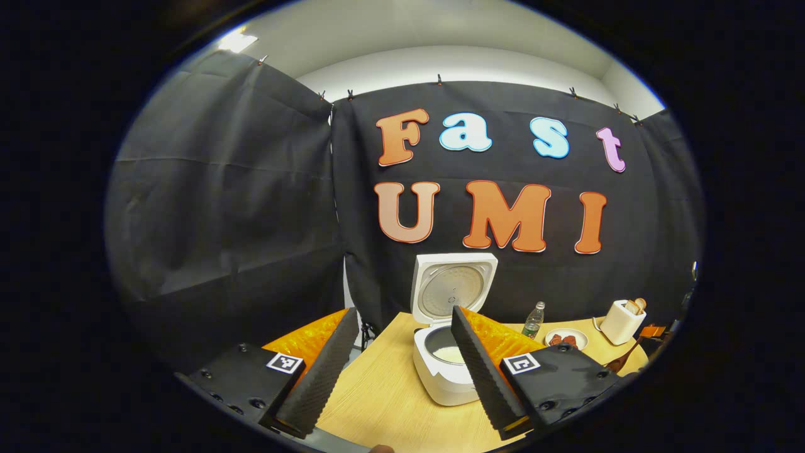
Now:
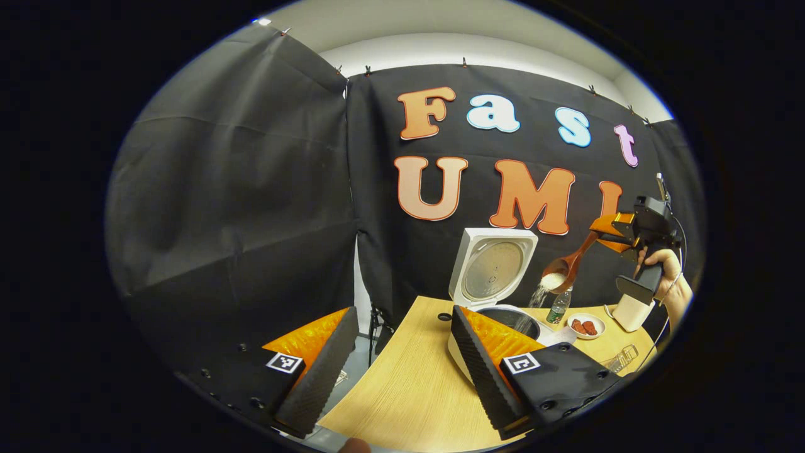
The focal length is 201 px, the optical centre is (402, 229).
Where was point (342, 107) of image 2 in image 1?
[327, 135]
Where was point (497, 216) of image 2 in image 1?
[470, 236]
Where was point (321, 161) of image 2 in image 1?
[306, 190]
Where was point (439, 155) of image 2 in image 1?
[413, 180]
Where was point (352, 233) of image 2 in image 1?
[339, 254]
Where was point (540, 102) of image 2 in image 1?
[514, 115]
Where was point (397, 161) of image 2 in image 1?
[377, 187]
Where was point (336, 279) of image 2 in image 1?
[324, 297]
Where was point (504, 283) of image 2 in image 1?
[467, 302]
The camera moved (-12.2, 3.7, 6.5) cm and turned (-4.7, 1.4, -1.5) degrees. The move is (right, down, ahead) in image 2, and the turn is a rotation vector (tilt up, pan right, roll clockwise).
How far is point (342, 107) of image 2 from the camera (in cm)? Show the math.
Same point in image 1: (327, 135)
Lens distortion: too large to triangulate
Depth by eye ≈ 88.0 cm
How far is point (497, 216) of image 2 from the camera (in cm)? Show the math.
Same point in image 1: (470, 236)
Lens distortion: too large to triangulate
Depth by eye ≈ 75.5 cm
